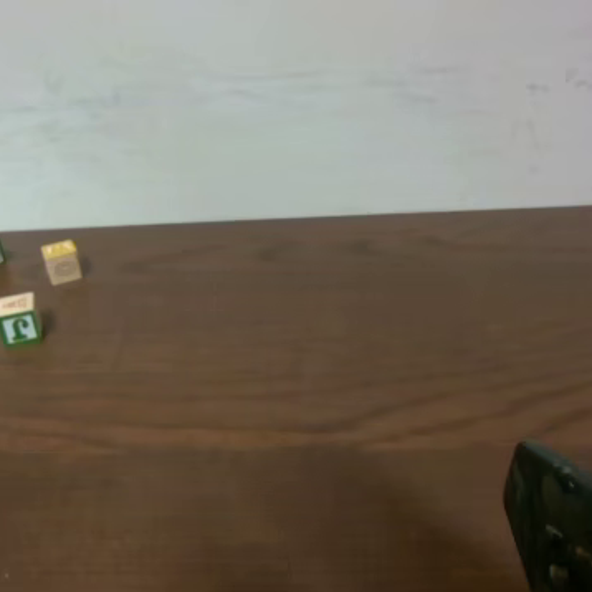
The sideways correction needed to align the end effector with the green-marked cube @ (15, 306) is 6.7 inches to the left.
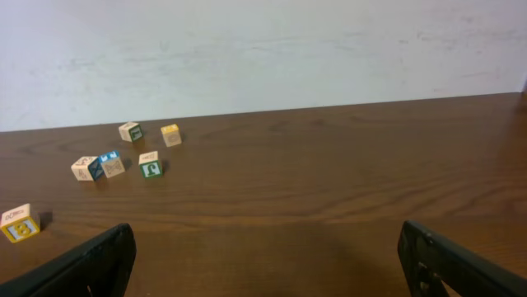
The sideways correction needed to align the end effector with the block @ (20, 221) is 11.7 inches to the left.
